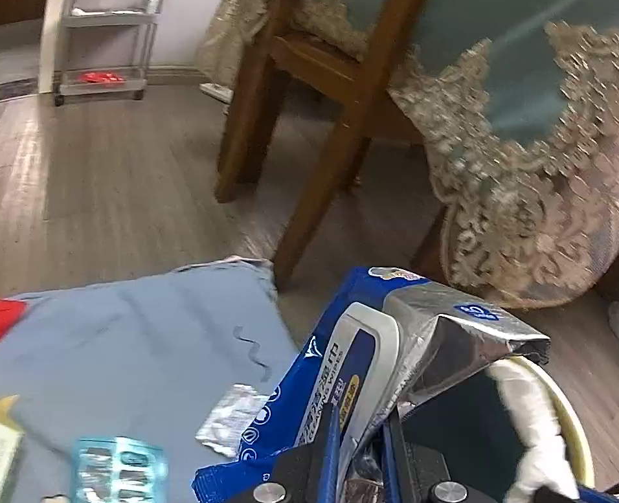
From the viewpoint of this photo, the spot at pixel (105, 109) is 117.7cm away.
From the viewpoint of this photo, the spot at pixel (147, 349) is 30.1cm away.
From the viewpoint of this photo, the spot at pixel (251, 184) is 101.2cm away.
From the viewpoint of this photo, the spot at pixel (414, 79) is 46.9cm away.
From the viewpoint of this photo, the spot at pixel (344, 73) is 54.7cm away.
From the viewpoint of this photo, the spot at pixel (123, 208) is 81.2cm away.
